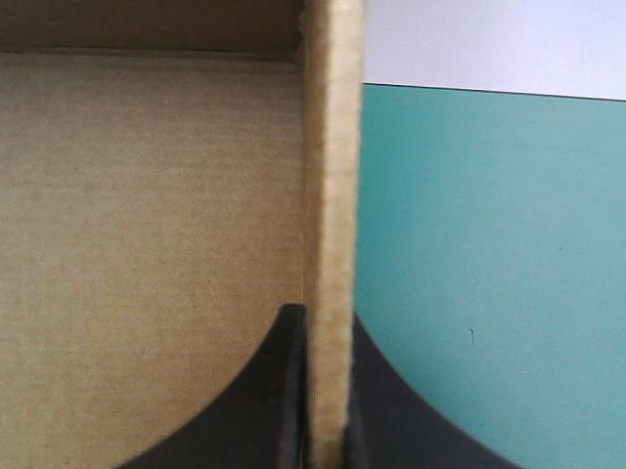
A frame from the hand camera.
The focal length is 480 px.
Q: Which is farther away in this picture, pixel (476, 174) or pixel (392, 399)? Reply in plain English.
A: Comparing pixel (476, 174) with pixel (392, 399), the object at greater depth is pixel (476, 174).
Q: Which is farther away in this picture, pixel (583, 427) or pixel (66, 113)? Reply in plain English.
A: Comparing pixel (583, 427) with pixel (66, 113), the object at greater depth is pixel (583, 427).
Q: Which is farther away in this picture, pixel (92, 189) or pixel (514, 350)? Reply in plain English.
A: Comparing pixel (92, 189) with pixel (514, 350), the object at greater depth is pixel (514, 350).
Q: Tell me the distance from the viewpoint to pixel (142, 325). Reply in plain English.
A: Pixel (142, 325) lies at roughly 5.5 inches from the camera.
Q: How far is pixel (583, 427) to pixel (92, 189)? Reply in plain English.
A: The actual distance between pixel (583, 427) and pixel (92, 189) is close to 11.8 inches.
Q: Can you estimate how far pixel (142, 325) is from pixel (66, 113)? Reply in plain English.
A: Taking depth into account, pixel (66, 113) and pixel (142, 325) are 2.5 inches apart.
